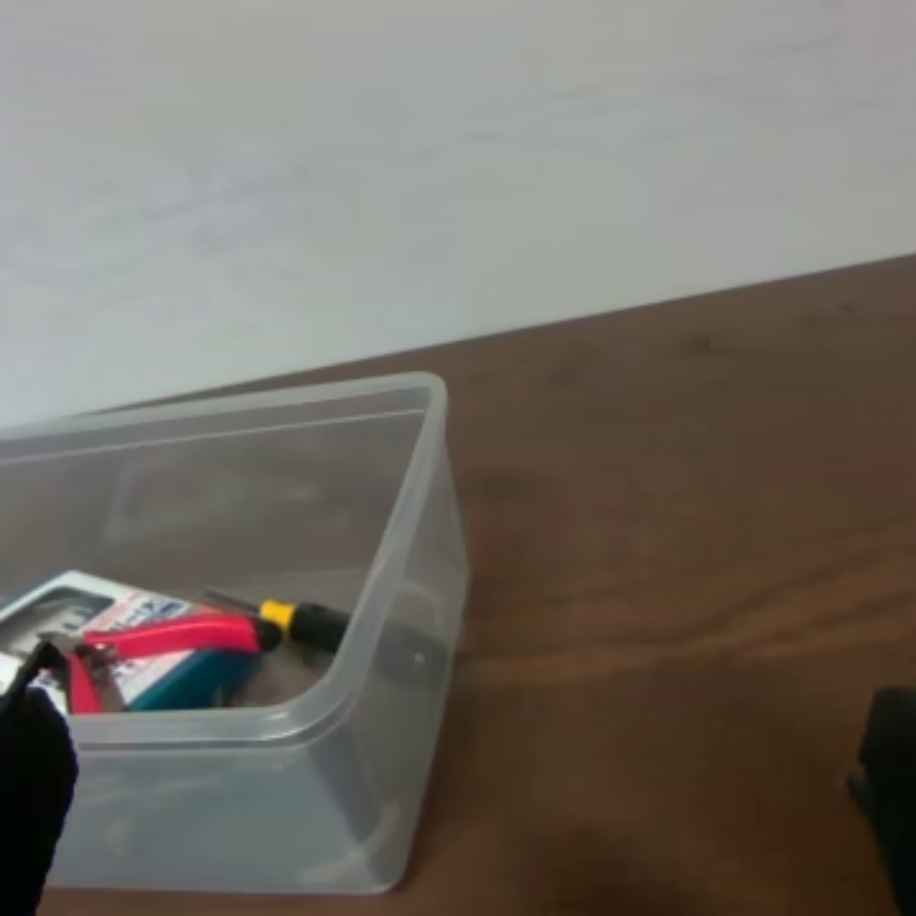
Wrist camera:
* **remaining stroke from fingertips to the packet at (59,624):** 232 millimetres.
* **the container at (393,586) offset from the gripper tips along pointing direction:** 134 millimetres.
* **the packet at (59,624) left-right relation to gripper:** Left.
